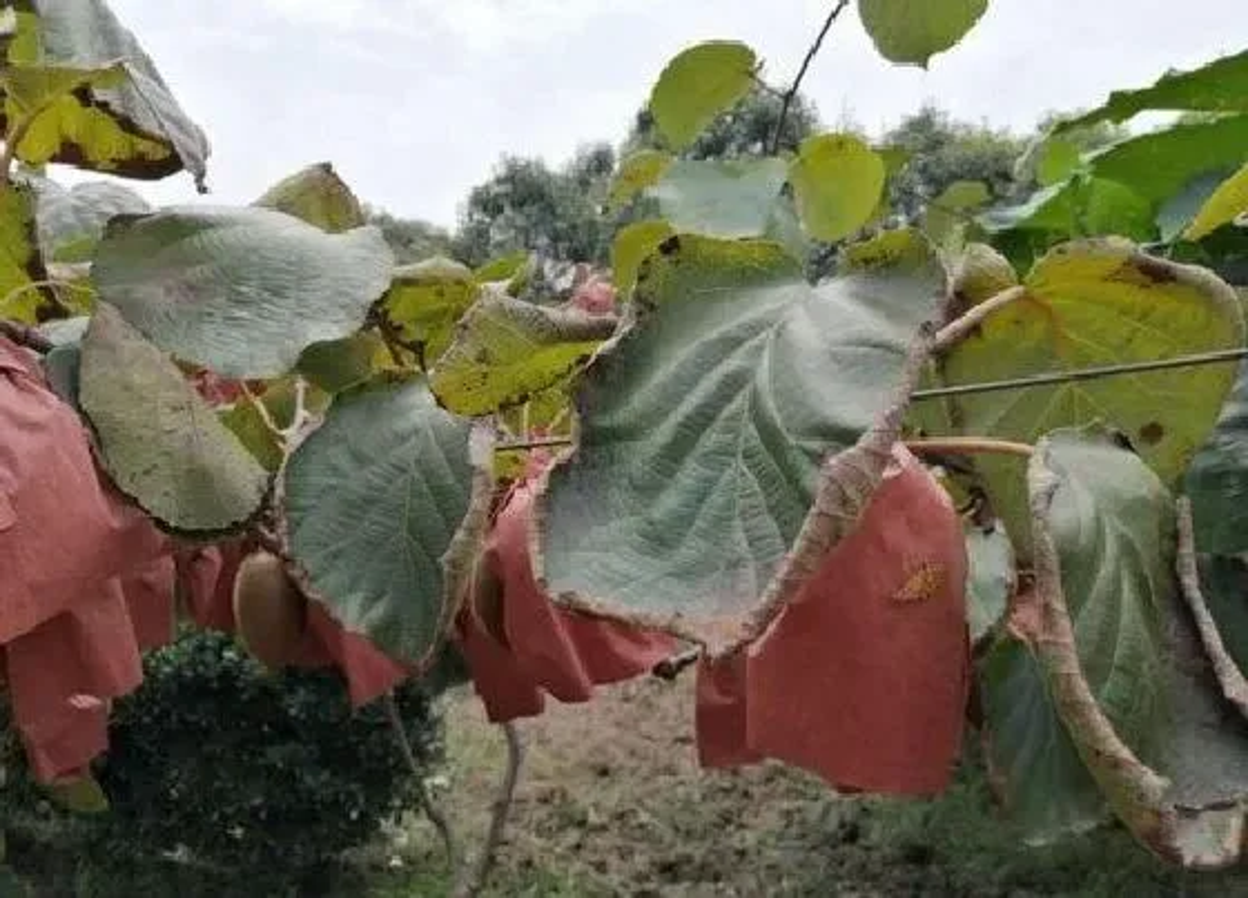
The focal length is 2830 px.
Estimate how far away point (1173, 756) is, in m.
0.962
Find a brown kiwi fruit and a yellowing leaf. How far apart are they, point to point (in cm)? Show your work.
Brown kiwi fruit: at (268, 609), depth ≈ 146.9 cm
Yellowing leaf: at (1093, 335), depth ≈ 112.8 cm
Difference across the image ≈ 39.4 cm
Depth difference = 146.9 - 112.8 = 34.1 cm
Total distance = sqrt(difference across the image^2 + depth difference^2) = sqrt(39.4^2 + 34.1^2) = 52.1 cm
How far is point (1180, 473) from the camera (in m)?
1.128
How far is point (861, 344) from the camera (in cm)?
96.9
